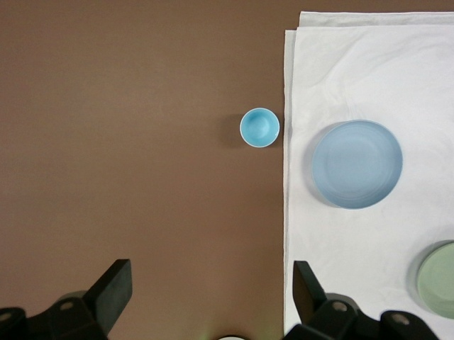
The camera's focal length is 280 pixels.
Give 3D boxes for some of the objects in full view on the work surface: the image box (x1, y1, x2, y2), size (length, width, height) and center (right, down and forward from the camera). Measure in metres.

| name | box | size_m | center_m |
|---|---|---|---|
| light blue cup | [240, 108, 279, 147] | [0.082, 0.080, 0.034] | [0.070, -0.092, 0.598] |

